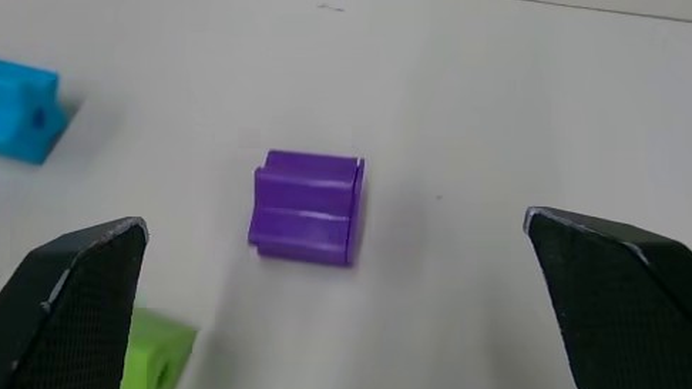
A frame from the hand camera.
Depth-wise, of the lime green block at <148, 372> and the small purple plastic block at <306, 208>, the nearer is the lime green block.
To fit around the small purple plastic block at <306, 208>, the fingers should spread 1.2 inches.
